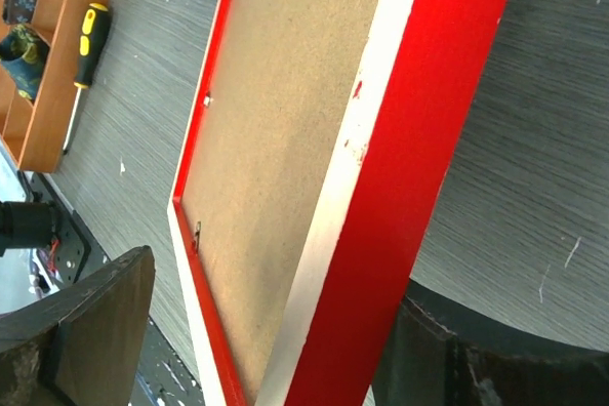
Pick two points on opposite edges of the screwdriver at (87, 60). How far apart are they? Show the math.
Real size ≈ 20.3 cm
Edges: (64, 153), (101, 4)
Apparent size = √((101 − 64)² + (153 − 4)²) = 154 px
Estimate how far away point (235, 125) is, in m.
0.255
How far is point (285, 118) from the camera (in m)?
0.182
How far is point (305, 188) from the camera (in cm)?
15.0
